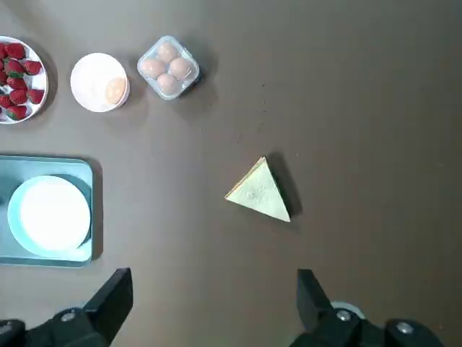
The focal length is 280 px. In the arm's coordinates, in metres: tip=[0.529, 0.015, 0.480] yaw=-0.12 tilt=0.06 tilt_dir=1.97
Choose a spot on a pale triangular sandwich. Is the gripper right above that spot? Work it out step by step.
Pale triangular sandwich: at (257, 193)
Where the gripper would land: (234, 186)
Error right in the image ≈ 0.047 m
Error up in the image ≈ -0.011 m
Image right, in the arm's axes = (cos(yaw), sin(yaw)) = (cos(-0.12), sin(-0.12)) = (0.993, -0.120)
Image up, in the arm's axes = (-sin(yaw), cos(yaw)) = (0.120, 0.993)
Move = error right × image right + error up × image up = 0.047 × (0.993, -0.120) + (-0.011) × (0.120, 0.993) = (0.045, -0.017) m
New position = tip + move = (0.529, 0.015) + (0.045, -0.017) = (0.574, -0.002) m
Length of the move = √(0.045² + (-0.017)²) = 0.048 m
Lined up (within 0.02 m)? 0.048 ≥ 0.02, so no
